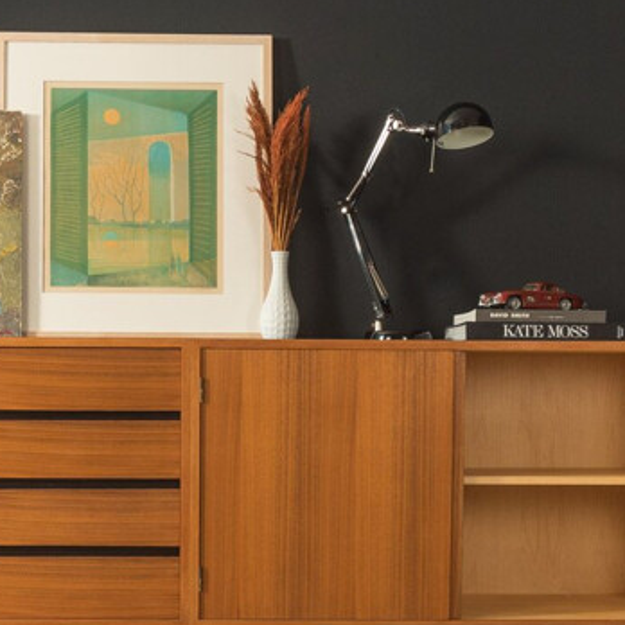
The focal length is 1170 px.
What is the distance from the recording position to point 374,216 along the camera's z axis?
10.1 feet

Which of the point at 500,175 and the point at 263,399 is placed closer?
the point at 263,399

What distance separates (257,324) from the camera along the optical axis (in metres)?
2.99

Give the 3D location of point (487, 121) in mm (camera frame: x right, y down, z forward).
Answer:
(410, -445, 2836)

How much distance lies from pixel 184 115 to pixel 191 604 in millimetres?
1233

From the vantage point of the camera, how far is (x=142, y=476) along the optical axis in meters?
2.62

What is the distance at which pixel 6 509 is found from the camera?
259 cm

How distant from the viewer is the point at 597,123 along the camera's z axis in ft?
10.3

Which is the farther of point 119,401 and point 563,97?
point 563,97

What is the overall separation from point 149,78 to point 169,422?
3.07 feet

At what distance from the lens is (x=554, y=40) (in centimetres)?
314

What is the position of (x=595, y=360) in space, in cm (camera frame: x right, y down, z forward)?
(73, 12, 306)

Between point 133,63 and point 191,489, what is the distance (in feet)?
3.70

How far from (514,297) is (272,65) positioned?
862 mm

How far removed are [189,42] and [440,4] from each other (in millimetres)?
656

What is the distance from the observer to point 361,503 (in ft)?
8.62

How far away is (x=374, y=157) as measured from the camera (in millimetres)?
2900

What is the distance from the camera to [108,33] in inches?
120

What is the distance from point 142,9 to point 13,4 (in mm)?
330

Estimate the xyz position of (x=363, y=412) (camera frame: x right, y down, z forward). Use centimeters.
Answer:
(12, 23, 265)
